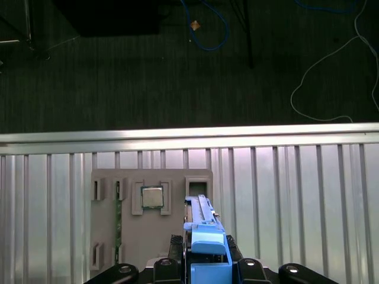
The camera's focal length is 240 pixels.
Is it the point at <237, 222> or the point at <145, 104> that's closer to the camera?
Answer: The closer one is the point at <237, 222>.
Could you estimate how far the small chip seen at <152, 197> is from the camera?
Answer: It's 0.383 m away.
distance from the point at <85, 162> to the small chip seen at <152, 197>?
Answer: The distance is about 0.133 m.
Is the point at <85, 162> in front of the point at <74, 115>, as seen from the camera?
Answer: Yep
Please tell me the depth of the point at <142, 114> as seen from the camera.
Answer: About 1.228 m.
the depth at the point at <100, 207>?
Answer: Somewhere near 0.393 m.
